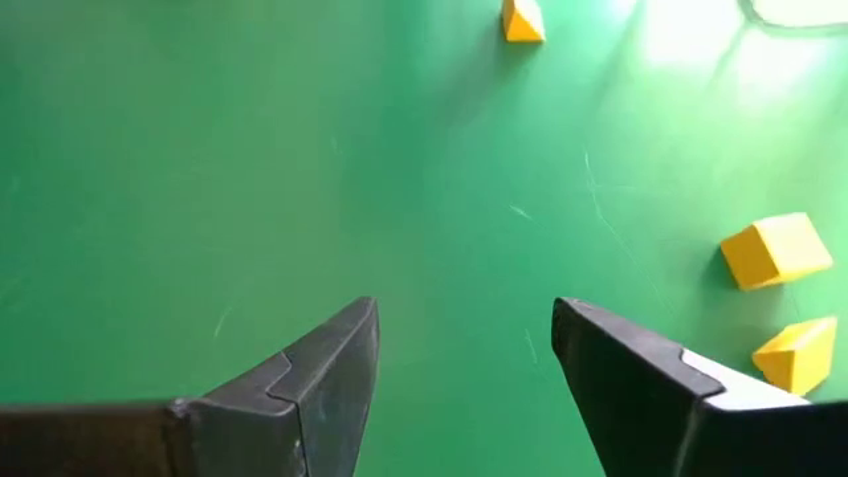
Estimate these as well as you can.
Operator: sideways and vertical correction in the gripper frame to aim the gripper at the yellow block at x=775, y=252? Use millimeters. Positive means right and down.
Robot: (167, 29)
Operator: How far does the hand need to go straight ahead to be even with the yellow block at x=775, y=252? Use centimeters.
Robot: 11.2
